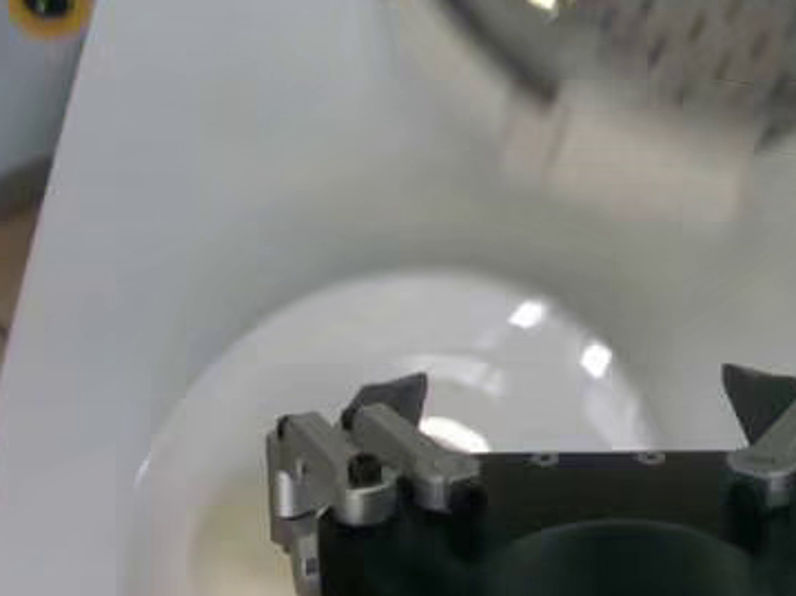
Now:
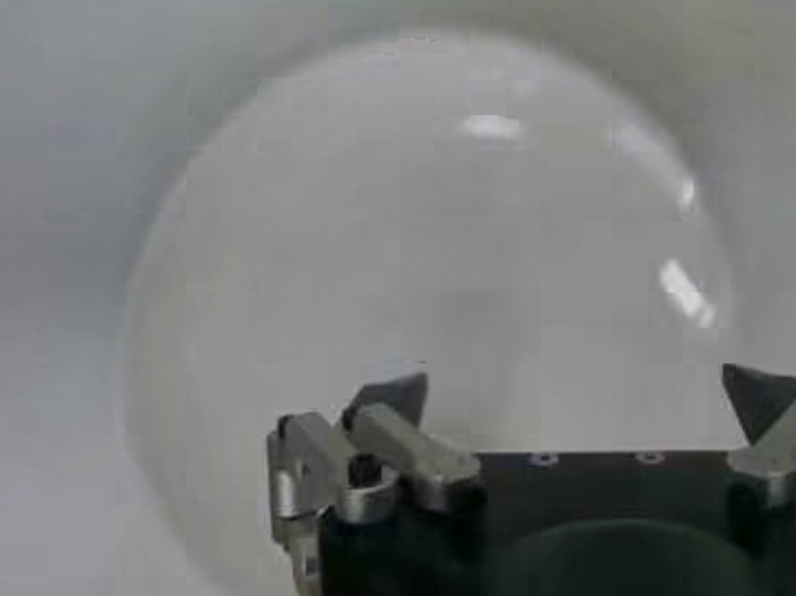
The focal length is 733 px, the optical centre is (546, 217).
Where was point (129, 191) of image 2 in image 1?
[138, 399]
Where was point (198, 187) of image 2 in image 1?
[196, 408]
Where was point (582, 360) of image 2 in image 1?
hidden
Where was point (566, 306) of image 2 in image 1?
hidden
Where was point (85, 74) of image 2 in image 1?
[111, 297]
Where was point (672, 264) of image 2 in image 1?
hidden
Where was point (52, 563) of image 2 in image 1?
out of view
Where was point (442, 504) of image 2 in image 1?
on the gripper
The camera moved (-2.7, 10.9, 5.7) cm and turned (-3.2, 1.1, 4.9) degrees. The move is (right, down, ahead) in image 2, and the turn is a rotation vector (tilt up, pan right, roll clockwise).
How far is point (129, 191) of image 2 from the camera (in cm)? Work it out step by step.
Same point in image 1: (138, 399)
Lens distortion: small
Without the rotation = (138, 399) rotated by (3.2, -1.1, -4.9) degrees = (140, 392)
Parallax in y = 392 - 191 = 201 px
Pixels from centre = 392 - 217 = 175 px
Depth = (focal length * move down - pixels from centre * move ahead) / parallax = (733 * 10.9 - 175 * 5.7) / 201 = (7989.7 - 997.5) / 201 = 6992.2 / 201 = 34.8 cm
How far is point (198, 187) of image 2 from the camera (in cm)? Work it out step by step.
Same point in image 1: (196, 408)
Lens distortion: small
Without the rotation = (196, 408) rotated by (3.2, -1.1, -4.9) degrees = (199, 396)
Parallax in y = 396 - 187 = 209 px
Pixels from centre = 396 - 217 = 179 px
Depth = (focal length * move down - pixels from centre * move ahead) / parallax = (733 * 10.9 - 179 * 5.7) / 209 = (7989.7 - 1020.3) / 209 = 6969.4 / 209 = 33.3 cm
